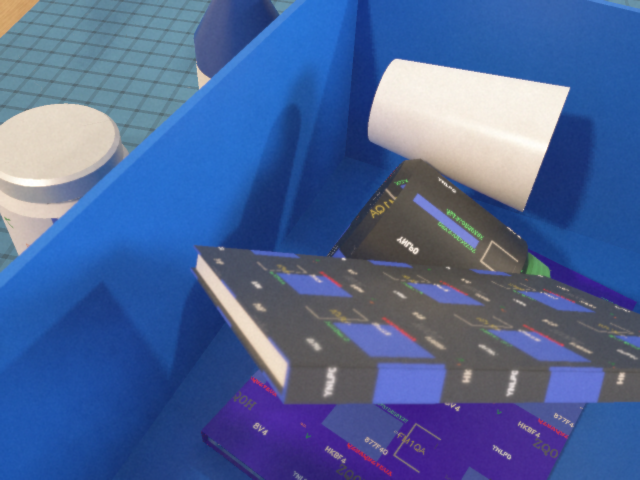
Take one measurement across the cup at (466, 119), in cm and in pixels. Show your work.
Actual span: about 9.3 cm
Opposite edges: (378, 86), (545, 149)
Apparent span = sqrt((545 - 378)^2 + (149 - 86)^2) = 178 px
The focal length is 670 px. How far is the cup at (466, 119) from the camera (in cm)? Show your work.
Depth = focal length * actual span / apparent span = 670 * 9.3 / 178 = 35.0 cm
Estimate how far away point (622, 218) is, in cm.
46.0
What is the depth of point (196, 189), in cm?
32.2
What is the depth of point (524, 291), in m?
0.280
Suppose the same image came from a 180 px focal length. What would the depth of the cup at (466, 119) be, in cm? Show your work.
Depth = focal length * actual span / apparent span = 180 * 9.3 / 178 = 9.4 cm
